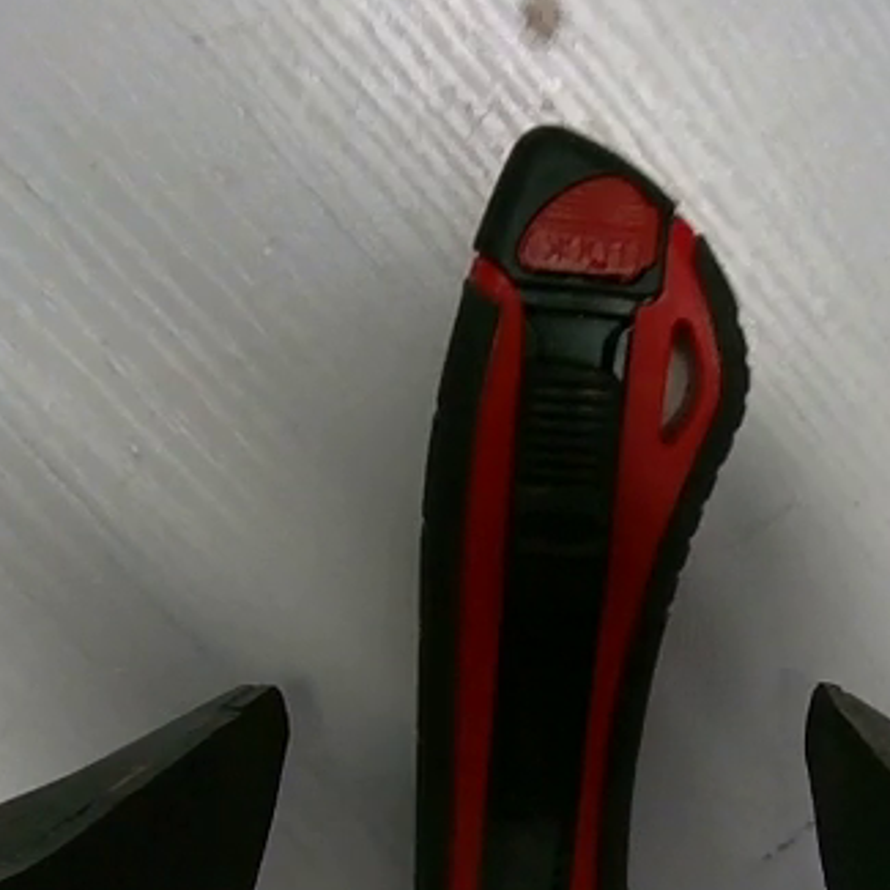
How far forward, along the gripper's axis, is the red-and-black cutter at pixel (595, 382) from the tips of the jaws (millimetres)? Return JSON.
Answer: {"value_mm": 25}
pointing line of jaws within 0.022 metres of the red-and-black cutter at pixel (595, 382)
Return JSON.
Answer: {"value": false}
